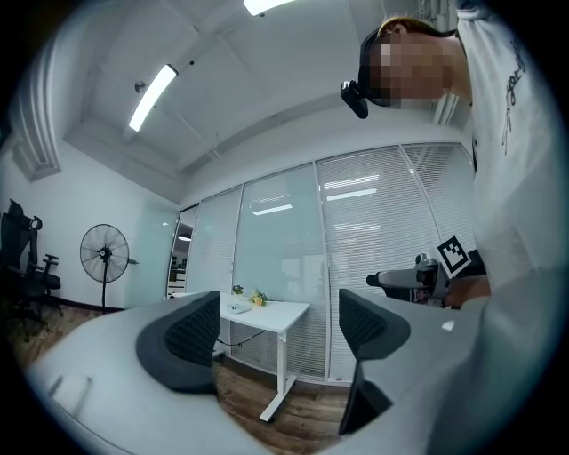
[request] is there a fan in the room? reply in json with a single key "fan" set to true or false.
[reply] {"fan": true}
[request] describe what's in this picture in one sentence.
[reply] a fisheye view from a gripper shows an office-like room with glass walls and blinds, a white desk, a standing fan, an office chair and a person in a white top with a device strapped to their head.
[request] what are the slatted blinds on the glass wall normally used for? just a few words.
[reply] blocking light and giving privacy
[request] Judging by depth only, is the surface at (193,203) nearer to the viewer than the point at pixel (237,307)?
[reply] nope
